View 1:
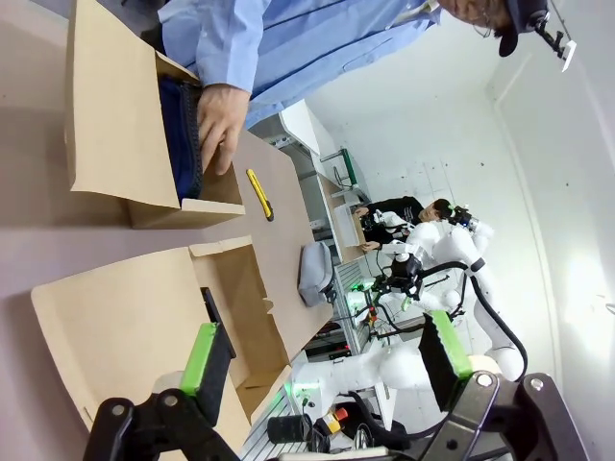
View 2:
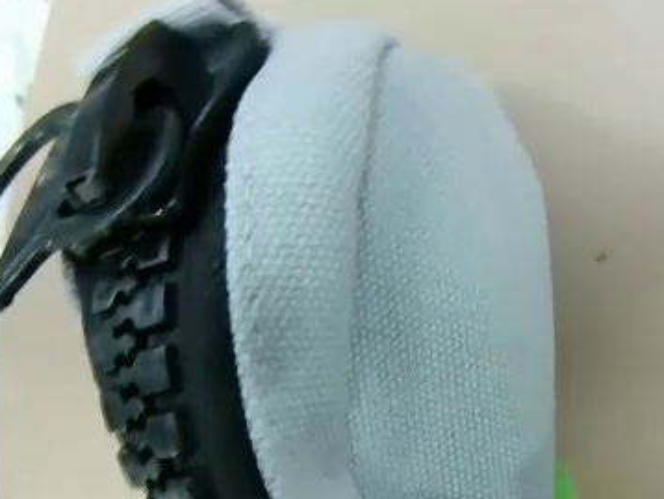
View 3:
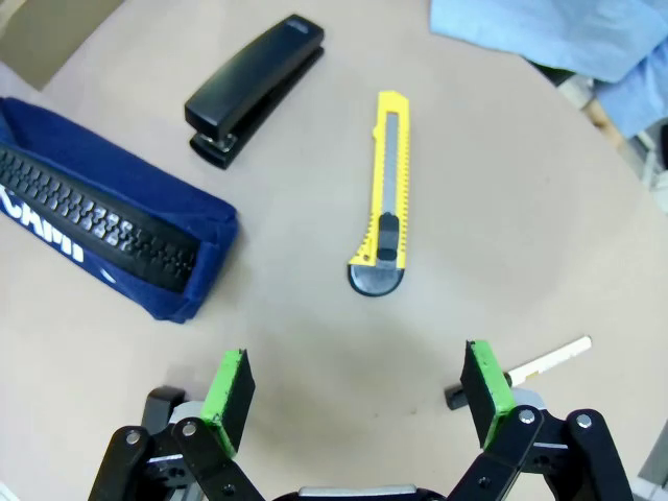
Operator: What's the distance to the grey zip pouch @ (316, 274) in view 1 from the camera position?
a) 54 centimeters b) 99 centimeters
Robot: b
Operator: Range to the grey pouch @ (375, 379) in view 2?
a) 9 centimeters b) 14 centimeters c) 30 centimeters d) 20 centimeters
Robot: a
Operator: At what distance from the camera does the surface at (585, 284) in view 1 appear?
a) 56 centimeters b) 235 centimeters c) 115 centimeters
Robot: b
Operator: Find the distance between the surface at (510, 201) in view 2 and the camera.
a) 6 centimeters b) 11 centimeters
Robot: b
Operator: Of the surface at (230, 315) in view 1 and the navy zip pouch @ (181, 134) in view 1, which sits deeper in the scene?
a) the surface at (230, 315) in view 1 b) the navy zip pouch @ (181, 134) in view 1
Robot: a
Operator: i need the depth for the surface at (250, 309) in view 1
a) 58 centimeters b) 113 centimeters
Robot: a
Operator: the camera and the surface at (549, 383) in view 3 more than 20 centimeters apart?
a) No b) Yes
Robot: b
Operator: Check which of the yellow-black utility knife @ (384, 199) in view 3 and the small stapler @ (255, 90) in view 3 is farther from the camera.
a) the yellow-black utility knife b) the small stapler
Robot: a
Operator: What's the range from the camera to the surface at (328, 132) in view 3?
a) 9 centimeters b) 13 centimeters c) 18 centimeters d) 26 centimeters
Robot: d
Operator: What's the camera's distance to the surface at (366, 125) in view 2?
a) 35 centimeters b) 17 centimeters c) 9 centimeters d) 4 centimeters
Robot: c
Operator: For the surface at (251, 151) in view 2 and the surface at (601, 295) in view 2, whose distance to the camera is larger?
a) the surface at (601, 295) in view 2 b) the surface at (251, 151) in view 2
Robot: a
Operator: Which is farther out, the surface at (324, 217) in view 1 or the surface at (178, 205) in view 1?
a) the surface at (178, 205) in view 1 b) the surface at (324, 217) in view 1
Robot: b
